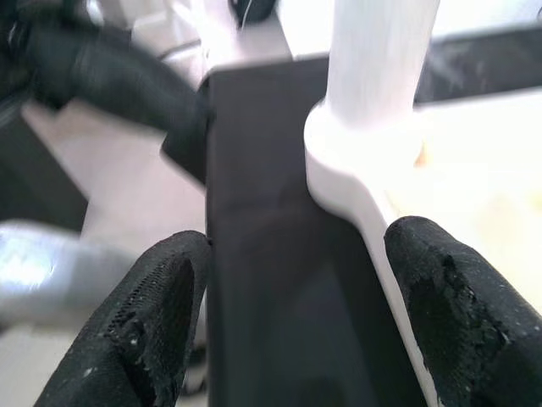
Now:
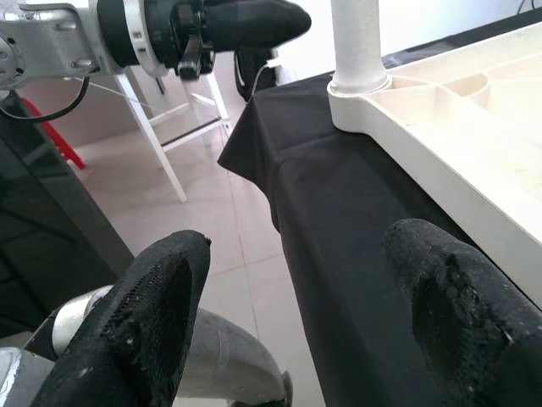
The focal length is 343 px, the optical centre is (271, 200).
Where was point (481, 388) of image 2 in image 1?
on the gripper
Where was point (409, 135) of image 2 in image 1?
hidden
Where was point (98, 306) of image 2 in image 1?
on the gripper
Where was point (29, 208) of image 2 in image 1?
out of view
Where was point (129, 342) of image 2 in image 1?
on the gripper
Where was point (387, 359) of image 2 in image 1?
out of view
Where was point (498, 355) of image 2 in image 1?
on the gripper
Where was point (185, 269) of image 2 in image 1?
on the gripper
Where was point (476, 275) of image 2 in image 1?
on the gripper
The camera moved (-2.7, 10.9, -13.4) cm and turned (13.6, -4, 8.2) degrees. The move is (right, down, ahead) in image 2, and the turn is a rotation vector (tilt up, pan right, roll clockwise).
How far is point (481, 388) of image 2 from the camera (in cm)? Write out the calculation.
Match in image 1: it moves with the camera, so can't triangulate
Depth ≈ 6.2 cm
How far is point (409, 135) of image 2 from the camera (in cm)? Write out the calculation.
Match in image 1: hidden, so can't triangulate
Depth ≈ 23.3 cm
